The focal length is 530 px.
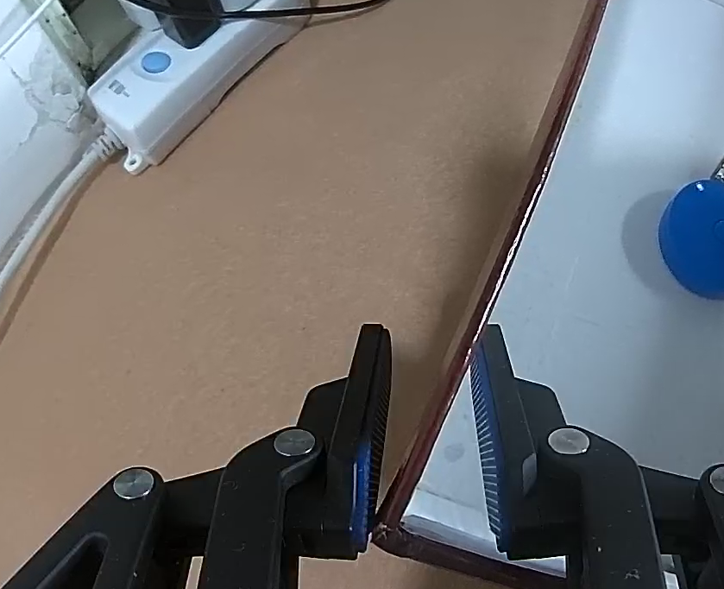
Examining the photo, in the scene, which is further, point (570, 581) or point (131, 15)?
point (131, 15)

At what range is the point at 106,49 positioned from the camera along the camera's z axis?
24.4 centimetres

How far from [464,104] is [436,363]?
0.117 meters

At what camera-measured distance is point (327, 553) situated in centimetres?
7.6

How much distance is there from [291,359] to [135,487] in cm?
12.3

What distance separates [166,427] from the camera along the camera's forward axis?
196 mm

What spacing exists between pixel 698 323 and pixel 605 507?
5.93 inches

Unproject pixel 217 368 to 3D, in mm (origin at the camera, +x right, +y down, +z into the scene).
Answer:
(-56, 30, 201)

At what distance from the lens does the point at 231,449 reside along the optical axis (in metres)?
0.191

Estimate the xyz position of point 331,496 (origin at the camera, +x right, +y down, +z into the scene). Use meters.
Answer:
(-0.005, 0.031, 0.079)

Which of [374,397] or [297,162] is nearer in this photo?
[374,397]

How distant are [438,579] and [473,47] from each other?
234 mm

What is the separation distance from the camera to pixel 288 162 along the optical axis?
0.740 feet

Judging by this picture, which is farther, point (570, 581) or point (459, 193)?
point (459, 193)

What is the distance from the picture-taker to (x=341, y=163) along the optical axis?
0.729 feet

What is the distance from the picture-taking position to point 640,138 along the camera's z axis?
0.205m

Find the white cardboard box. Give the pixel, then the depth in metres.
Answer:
[690,44], 0.218 metres

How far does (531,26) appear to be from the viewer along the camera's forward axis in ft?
0.772
